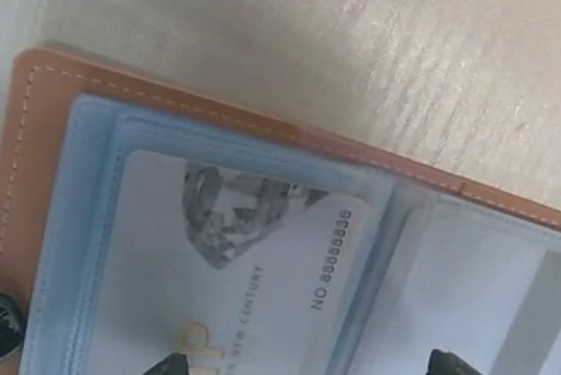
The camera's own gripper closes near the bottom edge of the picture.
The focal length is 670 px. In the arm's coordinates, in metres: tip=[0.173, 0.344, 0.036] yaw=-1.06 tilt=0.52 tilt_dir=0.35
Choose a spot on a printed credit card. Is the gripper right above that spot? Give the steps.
Printed credit card: at (230, 297)
Where the gripper would land: (307, 347)
Offset right in the picture ≈ -0.018 m
Offset up in the picture ≈ 0.016 m
Picture right, in the arm's axes = (cos(yaw), sin(yaw)) = (cos(-1.06), sin(-1.06)) = (0.489, -0.872)
Picture up, in the arm's axes = (-sin(yaw), cos(yaw)) = (0.872, 0.489)
Move = offset right × picture right + offset up × picture up = -0.018 × (0.489, -0.872) + 0.016 × (0.872, 0.489) = (0.005, 0.024) m
Target = tip + move = (0.173, 0.344) + (0.005, 0.024) = (0.178, 0.368) m
Length of the move = √(0.005² + 0.024²) = 0.025 m
Lined up (within 0.02 m)? 0.025 ≥ 0.02, so no
